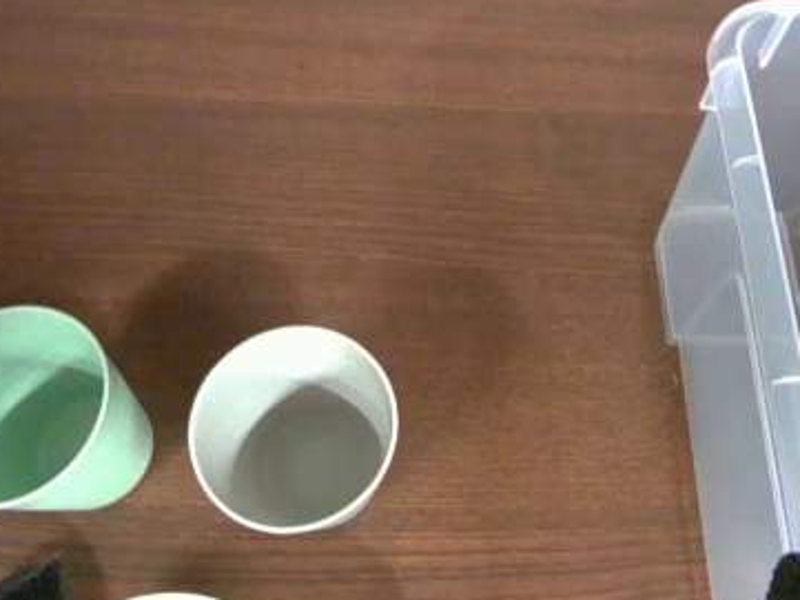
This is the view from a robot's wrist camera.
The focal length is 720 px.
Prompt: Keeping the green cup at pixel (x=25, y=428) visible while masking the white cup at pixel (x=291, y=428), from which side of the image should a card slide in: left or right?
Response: Right.

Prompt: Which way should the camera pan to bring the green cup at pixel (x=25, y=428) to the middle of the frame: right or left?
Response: Left.

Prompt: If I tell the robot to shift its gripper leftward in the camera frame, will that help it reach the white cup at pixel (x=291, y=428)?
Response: Yes.

